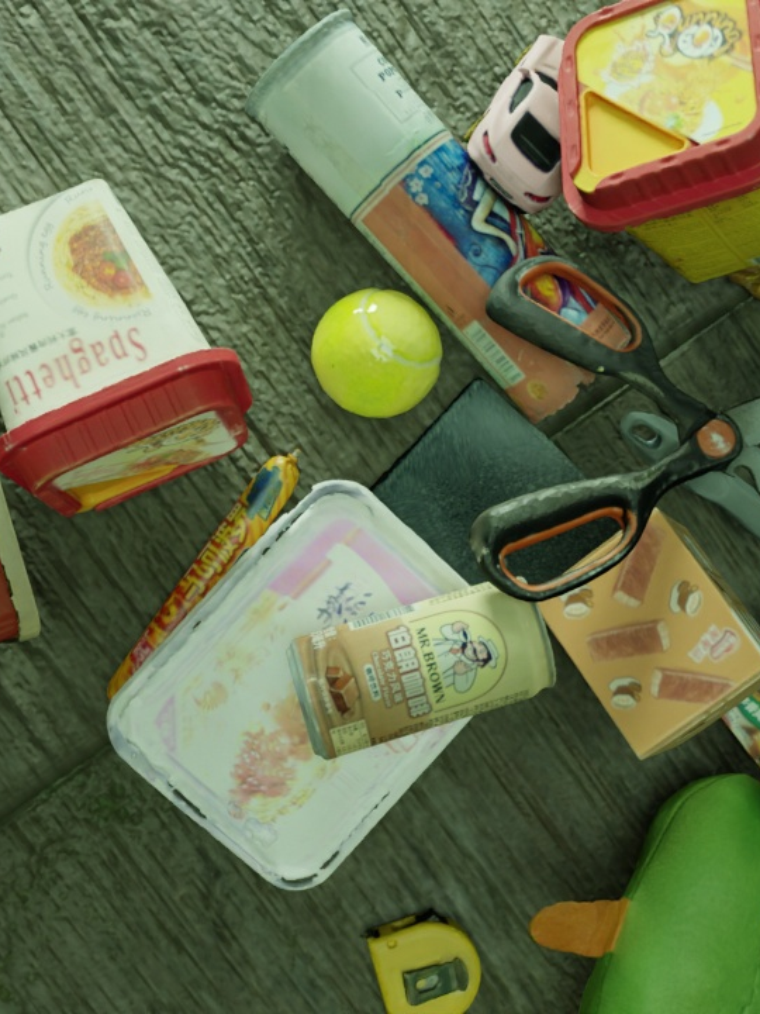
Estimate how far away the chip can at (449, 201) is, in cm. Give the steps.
Edges: (287, 49), (582, 391)
Actual size across the view ≈ 22.8 cm
Size in the image = √((582 - 287)² + (391 - 49)²) = 452 px
Focal length ≈ 1290 px
Distance = focal length × actual size / size in the image = 1290 × 22.8 / 452 = 65.1 cm
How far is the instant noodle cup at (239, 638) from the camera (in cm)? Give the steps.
Edges: (428, 545), (185, 814)
Actual size across the view ≈ 18.3 cm
Size in the image = √((428 - 185)² + (814 - 545)²) = 363 px
Distance = focal length × actual size / size in the image = 1290 × 18.3 / 363 = 65.0 cm
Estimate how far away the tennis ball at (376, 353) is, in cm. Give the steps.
Edges: (310, 353), (443, 353)
Actual size across the view ≈ 6.7 cm
Size in the image = 443 - 310 = 133 px
Distance = focal length × actual size / size in the image = 1290 × 6.7 / 133 = 65.0 cm
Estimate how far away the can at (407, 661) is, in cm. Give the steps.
Edges: (298, 701), (545, 625)
Actual size across the view ≈ 12.0 cm
Size in the image = √((545 - 298)² + (701 - 625)²) = 258 px
Distance = focal length × actual size / size in the image = 1290 × 12.0 / 258 = 60.0 cm
